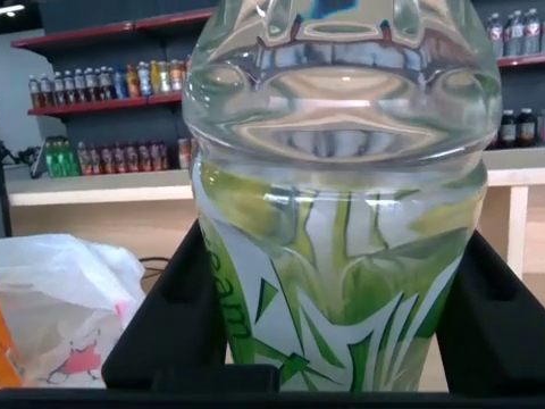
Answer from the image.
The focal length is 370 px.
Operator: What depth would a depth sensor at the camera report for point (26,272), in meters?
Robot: 0.44 meters
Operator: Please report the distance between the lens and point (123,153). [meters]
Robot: 1.97 meters
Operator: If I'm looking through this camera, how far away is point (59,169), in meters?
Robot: 2.01 meters
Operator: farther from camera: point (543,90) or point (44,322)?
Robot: point (543,90)
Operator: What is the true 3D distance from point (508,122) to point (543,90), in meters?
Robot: 0.24 meters
